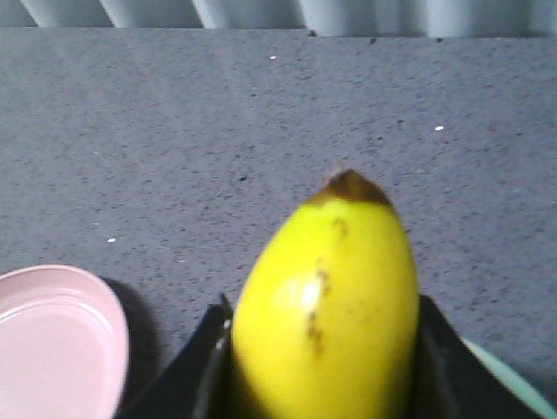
### the camera and pixel (465,35) more than 40 centimeters apart?
A) Yes
B) No
A

### How far into the scene is pixel (416,352), counting from the camera?
A) 9.3 centimeters
B) 6.1 centimeters
A

### Estimate depth: pixel (264,55).
A) 132.8 centimeters
B) 85.3 centimeters
C) 54.8 centimeters
D) 35.2 centimeters
C

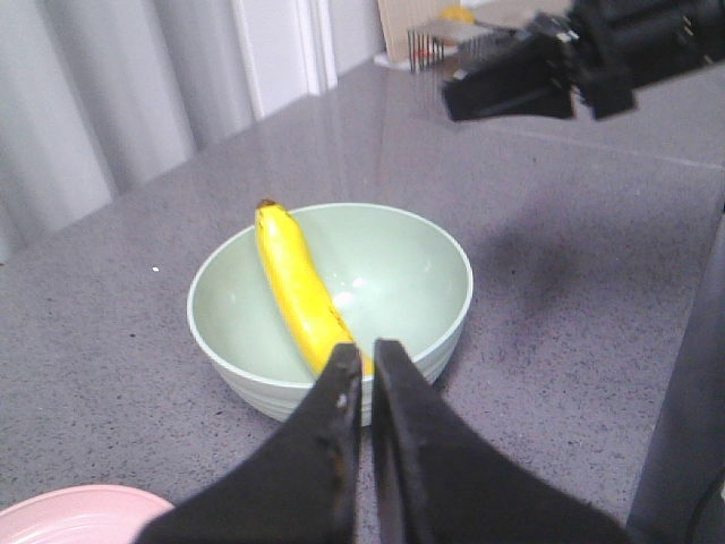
### the camera and pixel (176,340) more than 40 centimeters apart?
A) No
B) Yes
B

### How far into the scene is pixel (100,333), counting from the camera?
A) 100.9 centimeters
B) 48.9 centimeters
C) 23.7 centimeters
D) 208.4 centimeters
B

### Estimate depth: pixel (557,472).
A) 36.7 centimeters
B) 18.7 centimeters
A

